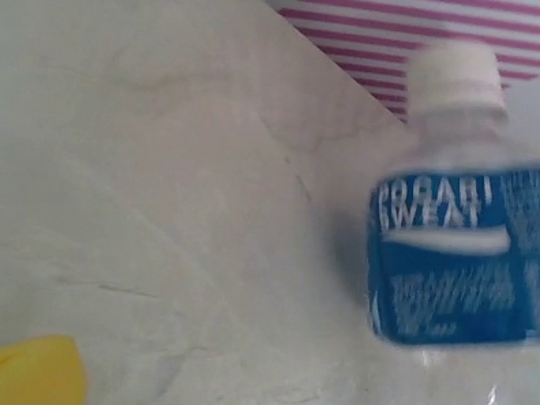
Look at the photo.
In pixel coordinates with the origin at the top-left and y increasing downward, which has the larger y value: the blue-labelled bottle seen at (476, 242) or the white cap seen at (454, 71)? The blue-labelled bottle.
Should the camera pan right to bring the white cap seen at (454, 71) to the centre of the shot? Yes.
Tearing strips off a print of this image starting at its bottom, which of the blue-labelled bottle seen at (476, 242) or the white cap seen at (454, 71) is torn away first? The blue-labelled bottle.
